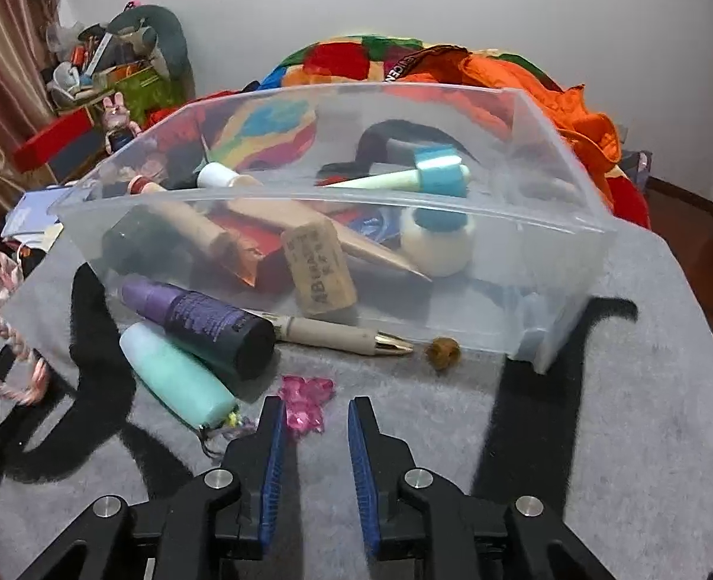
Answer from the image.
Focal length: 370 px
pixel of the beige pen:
342,337
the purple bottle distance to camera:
13.6 centimeters
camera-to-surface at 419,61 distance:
49.8 centimeters
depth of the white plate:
no white plate in view
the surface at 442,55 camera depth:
45.5 centimeters
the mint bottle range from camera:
13.3 centimeters
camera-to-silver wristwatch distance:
no silver wristwatch visible
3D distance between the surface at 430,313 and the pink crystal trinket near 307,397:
5.9 centimeters
